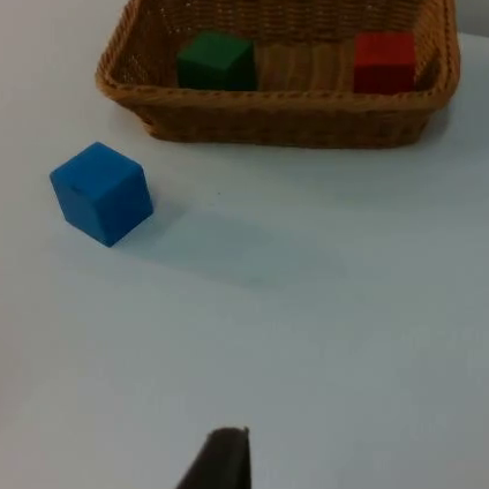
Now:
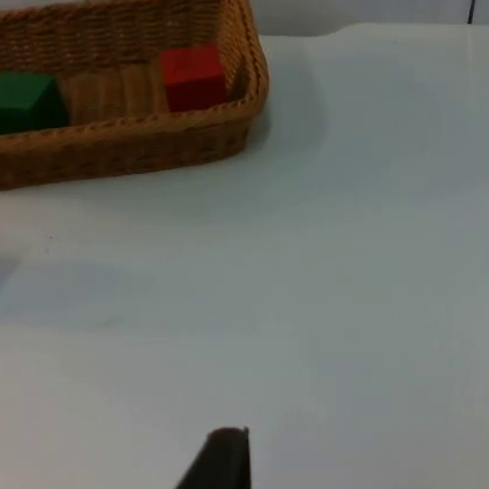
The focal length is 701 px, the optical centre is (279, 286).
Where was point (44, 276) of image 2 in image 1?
[206, 227]
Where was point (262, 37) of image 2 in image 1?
[460, 33]
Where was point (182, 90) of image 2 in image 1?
[370, 73]
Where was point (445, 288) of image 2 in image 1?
out of view
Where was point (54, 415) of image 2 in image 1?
[193, 356]
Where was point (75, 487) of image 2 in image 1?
[200, 425]
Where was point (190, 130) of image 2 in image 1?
[371, 114]
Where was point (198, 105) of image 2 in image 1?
[383, 91]
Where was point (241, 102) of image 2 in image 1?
[428, 93]
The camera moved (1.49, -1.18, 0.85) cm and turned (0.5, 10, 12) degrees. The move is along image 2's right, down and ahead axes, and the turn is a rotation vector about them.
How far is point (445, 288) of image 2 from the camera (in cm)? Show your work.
Same point in image 1: out of view, so can't triangulate
Estimated depth ≈ 49.8 cm
